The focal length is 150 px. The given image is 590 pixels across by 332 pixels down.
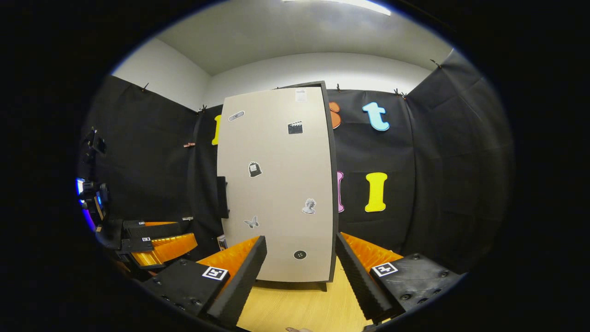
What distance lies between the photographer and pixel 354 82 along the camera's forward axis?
1052 mm

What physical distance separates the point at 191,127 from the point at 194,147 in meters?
0.26

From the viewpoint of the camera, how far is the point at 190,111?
3.539ft

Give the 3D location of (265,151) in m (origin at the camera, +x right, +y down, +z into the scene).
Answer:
(-0.094, -0.061, 0.441)

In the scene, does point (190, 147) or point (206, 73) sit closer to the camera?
point (190, 147)

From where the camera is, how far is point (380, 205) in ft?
2.79

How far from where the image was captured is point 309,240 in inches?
15.56

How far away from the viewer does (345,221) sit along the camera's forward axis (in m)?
0.88

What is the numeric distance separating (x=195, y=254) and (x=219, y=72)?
249.7 cm

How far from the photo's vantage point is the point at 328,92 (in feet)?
3.20

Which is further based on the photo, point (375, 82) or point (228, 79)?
point (228, 79)

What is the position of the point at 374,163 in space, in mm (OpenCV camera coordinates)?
(517, -49, 881)

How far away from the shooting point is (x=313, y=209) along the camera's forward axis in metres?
0.40

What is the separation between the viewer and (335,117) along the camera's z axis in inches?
36.62

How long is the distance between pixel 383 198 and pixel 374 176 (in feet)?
0.61

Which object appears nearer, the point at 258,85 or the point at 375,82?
the point at 375,82

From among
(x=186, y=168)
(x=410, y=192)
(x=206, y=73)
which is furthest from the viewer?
(x=206, y=73)

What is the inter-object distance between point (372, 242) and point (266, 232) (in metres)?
0.84

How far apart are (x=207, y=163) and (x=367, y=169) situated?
119.2 cm

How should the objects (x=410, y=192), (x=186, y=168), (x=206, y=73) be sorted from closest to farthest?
(x=410, y=192), (x=186, y=168), (x=206, y=73)

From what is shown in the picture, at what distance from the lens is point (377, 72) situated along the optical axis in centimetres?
105.6

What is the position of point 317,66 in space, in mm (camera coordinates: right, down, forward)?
(240, -1348, 1301)

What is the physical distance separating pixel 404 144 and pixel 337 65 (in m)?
1.27
